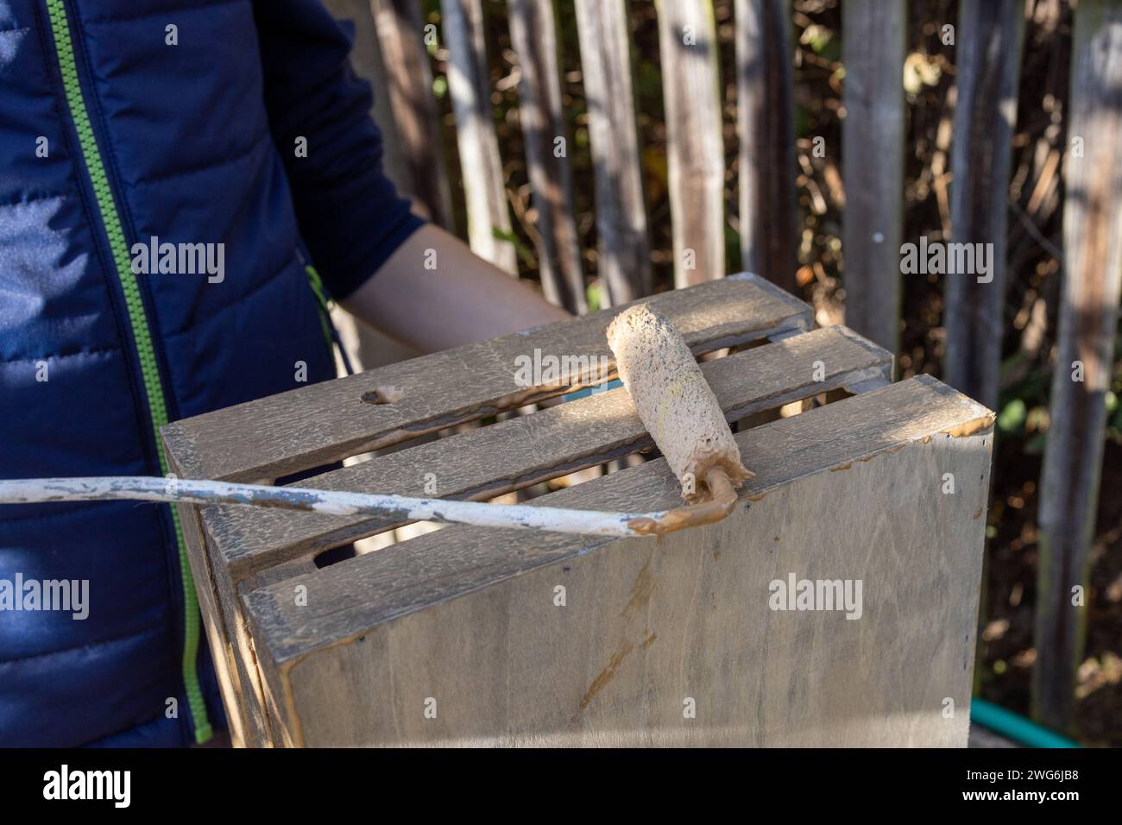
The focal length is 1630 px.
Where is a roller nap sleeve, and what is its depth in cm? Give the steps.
Location: (674, 399)
Opposite edges: (625, 311), (735, 486)
Apparent span = √((735 − 625)² + (486 − 311)²) = 207 px
Real span ≈ 10.1 cm
Depth = focal length × real span / apparent span = 1630 × 10.1 / 207 = 79.5 cm
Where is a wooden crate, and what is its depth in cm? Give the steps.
Location: (606, 595)
Opposite edges: (197, 572), (982, 533)
Apparent span = √((982 − 197)² + (572 − 533)²) = 786 px
Real span ≈ 38.3 cm
Depth = focal length × real span / apparent span = 1630 × 38.3 / 786 = 79.4 cm
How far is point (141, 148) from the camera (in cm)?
86.5
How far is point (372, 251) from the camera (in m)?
1.024
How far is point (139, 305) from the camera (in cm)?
87.5
